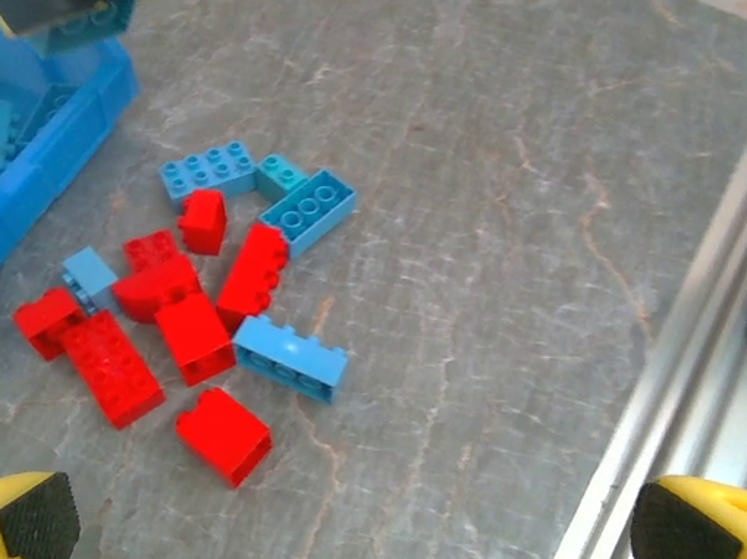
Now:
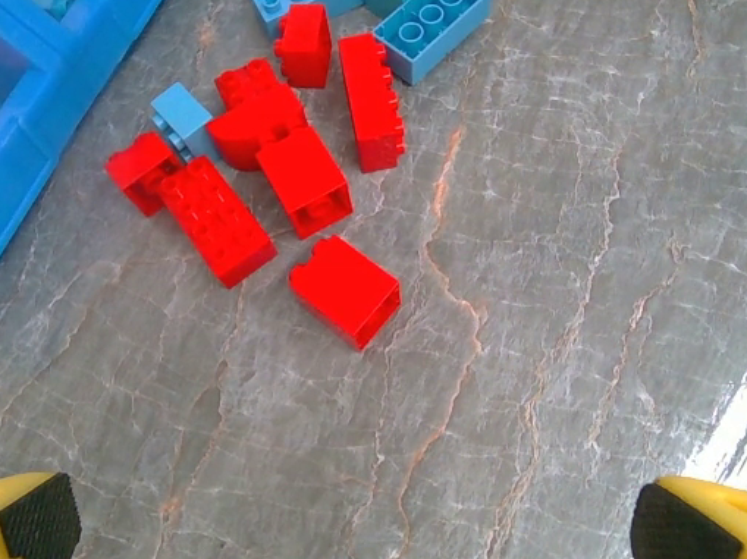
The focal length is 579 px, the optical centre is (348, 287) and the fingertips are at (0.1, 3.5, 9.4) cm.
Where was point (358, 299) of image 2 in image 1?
[235, 442]
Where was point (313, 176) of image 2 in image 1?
[203, 335]
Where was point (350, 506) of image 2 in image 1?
out of view
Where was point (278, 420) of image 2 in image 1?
[155, 555]
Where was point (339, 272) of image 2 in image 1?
[220, 418]
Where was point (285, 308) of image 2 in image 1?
[170, 449]
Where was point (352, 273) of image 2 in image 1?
[231, 420]
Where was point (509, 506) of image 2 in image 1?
out of view
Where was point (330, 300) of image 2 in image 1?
[211, 444]
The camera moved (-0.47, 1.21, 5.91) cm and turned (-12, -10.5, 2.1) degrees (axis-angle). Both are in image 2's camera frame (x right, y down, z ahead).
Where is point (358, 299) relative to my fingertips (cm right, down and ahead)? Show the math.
Match in image 1: (235, 442)
Lens distortion: small, but the shift is too small to rely on once the turn is undone
Depth ≈ 25.2 cm
Right of the camera = (x − centre x) × depth / focal length = (358 − 348) × 25.2 / 579 = 0.4 cm
Down from the camera = (y − centre y) × depth / focal length = (299 − 287) × 25.2 / 579 = 0.5 cm
From the fingertips = (right, down, depth) − fingertips = (0.4, 0.5, 25.2) − (0.1, 3.5, 9.4) = (0.3, -3.0, 15.8) cm
Would the fingertips close on that exact spot? no
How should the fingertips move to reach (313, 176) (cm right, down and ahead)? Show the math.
Match in image 1: (203, 335)
Lens distortion: small
With the camera's turn undone = (203, 335) rotated by (12, 10.5, -2.1) degrees = (312, 217)
Parallax in y = 217 − 176 = 41 px
Pixels from centre = 217 − 287 = -70 px
Depth = (focal length × move down − pixels from centre × move ahead) / parallax = (579 × 1.21 − (-70) × 5.91) / 41 = (700.59 − (-413.7)) / 41 = 1114.29 / 41 = 27.2 cm
Right of the camera = (x − centre x) × depth / focal length = (313 − 348) × 27.2 / 579 = -1.6 cm
Down from the camera = (y − centre y) × depth / focal length = (176 − 287) × 27.2 / 579 = -5.2 cm
From the fingertips = (right, down, depth) − fingertips = (-1.6, -5.2, 27.2) − (0.1, 3.5, 9.4) = (-1.7, -8.7, 17.8) cm
Would the fingertips close on that exact spot? no
